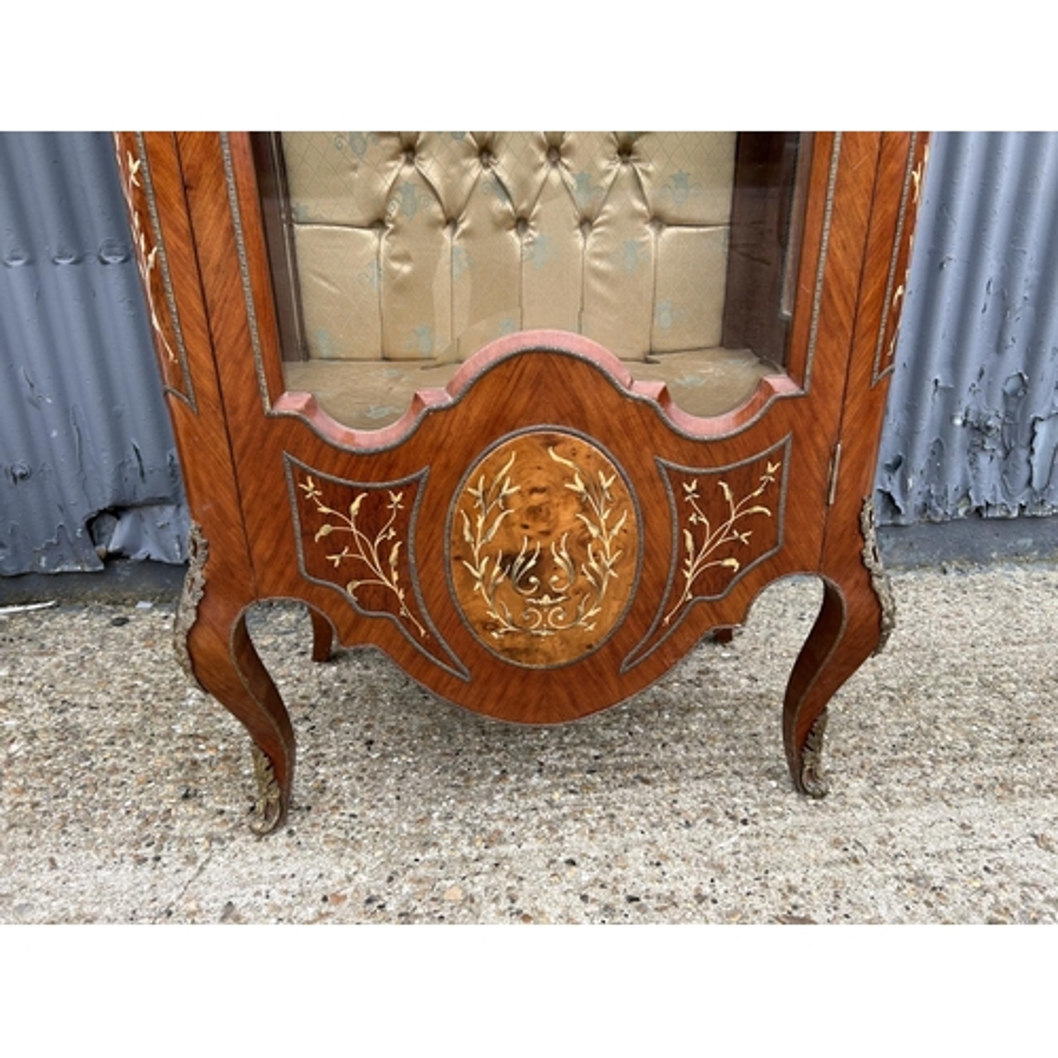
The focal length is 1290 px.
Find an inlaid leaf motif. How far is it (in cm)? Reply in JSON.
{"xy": [718, 536], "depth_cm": 138.2}
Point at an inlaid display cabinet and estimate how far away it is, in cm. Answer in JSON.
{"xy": [527, 405], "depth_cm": 130.4}
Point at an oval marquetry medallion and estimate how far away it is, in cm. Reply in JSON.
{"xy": [544, 549], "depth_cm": 136.2}
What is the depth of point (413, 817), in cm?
157.7
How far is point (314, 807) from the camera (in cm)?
159.8
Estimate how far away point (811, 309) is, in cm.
129.9
